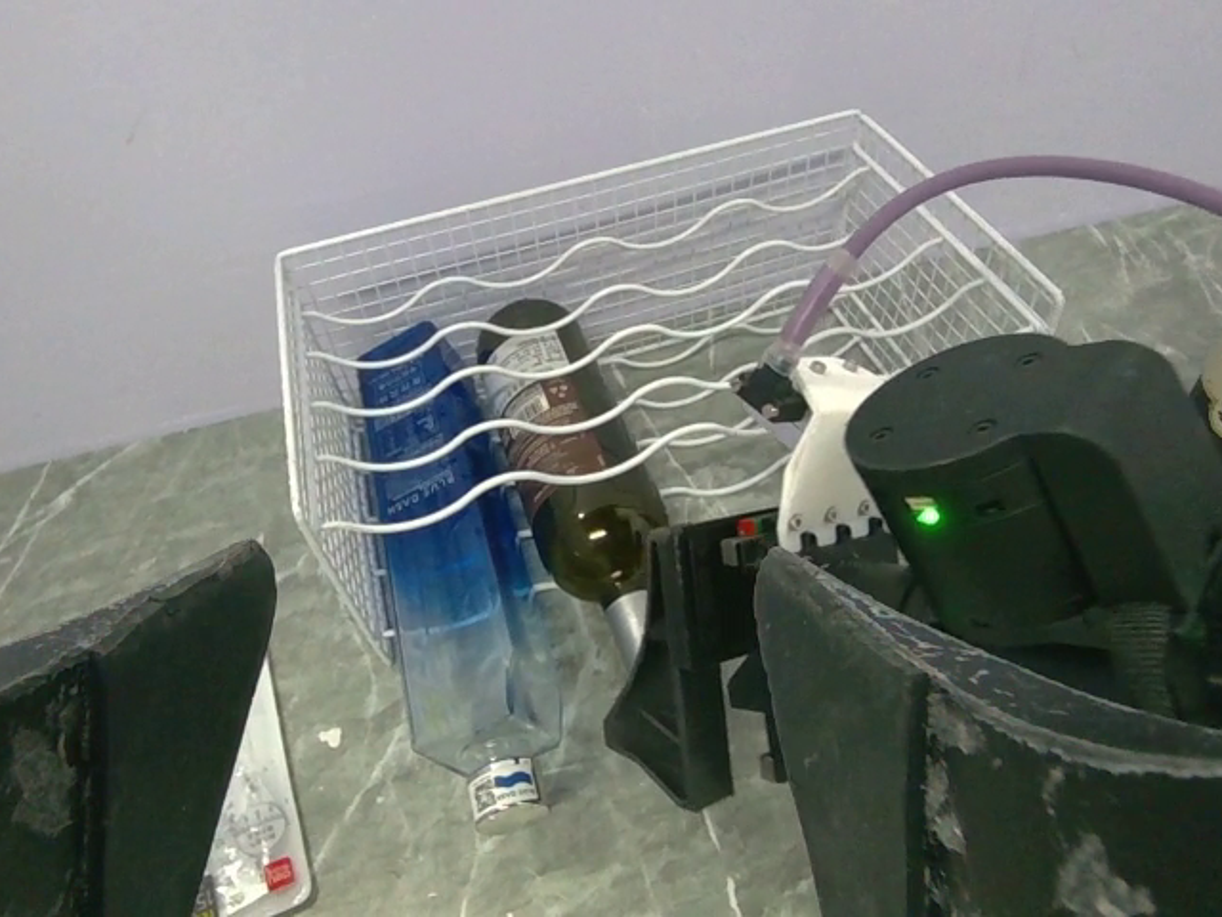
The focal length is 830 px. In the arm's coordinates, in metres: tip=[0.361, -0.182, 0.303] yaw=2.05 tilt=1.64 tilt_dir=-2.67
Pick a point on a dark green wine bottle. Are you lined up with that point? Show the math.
Dark green wine bottle: at (596, 537)
Going straight down, the gripper lands: below the picture
Offset right in the picture ≈ 0.009 m
Offset up in the picture ≈ 0.176 m
Picture right, in the arm's axes = (cos(yaw), sin(yaw)) = (cos(2.05), sin(2.05)) = (-0.461, 0.887)
Picture up, in the arm's axes = (-sin(yaw), cos(yaw)) = (-0.887, -0.461)
Move = offset right × picture right + offset up × picture up = 0.009 × (-0.461, 0.887) + 0.176 × (-0.887, -0.461) = (-0.160, -0.073) m
Goal = tip + move = (0.361, -0.182) + (-0.160, -0.073) = (0.201, -0.255) m
Length of the move = √((-0.160)² + (-0.073)²) = 0.176 m
Lined up (within 0.02 m)? 0.176 ≥ 0.02, so no
